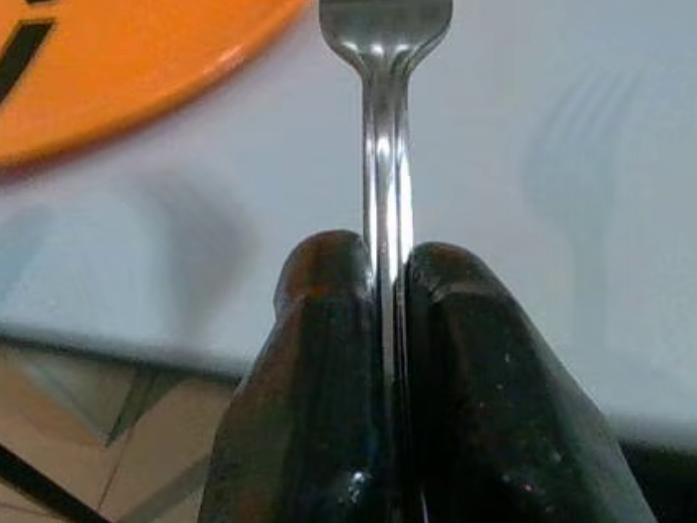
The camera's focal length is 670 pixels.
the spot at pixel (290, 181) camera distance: 19.4 centimeters
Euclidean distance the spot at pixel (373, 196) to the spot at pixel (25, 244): 13.6 centimeters
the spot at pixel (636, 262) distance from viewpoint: 16.0 centimeters
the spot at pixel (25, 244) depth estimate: 19.6 centimeters
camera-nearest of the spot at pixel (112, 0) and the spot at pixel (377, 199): the spot at pixel (377, 199)
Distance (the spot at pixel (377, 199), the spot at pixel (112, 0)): 21.0 centimeters
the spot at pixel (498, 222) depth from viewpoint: 17.2 centimeters
